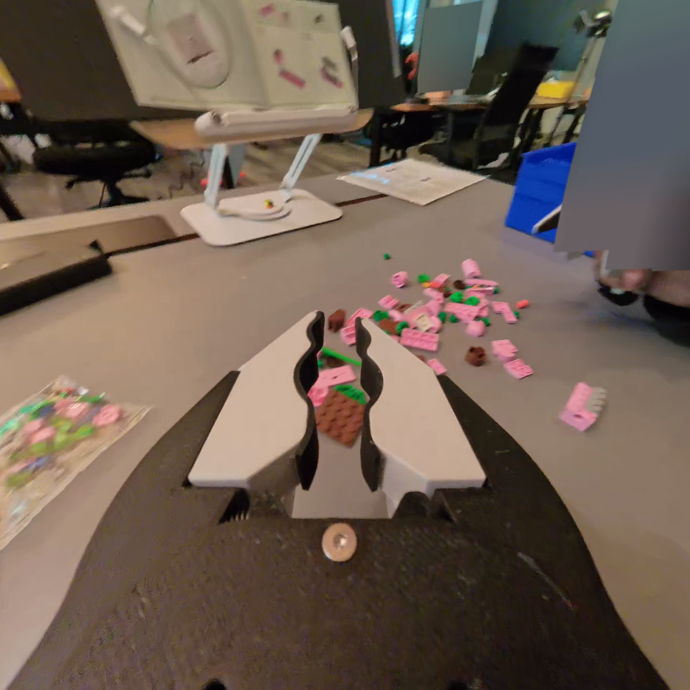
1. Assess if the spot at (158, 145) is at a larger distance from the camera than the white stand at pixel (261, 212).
Yep.
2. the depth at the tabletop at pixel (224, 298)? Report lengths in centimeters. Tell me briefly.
Along the camera's viewing axis, the tabletop at pixel (224, 298) is 31.0 centimeters out.
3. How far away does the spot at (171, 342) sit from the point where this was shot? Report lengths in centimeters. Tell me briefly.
Along the camera's viewing axis, the spot at (171, 342) is 26.0 centimeters out.
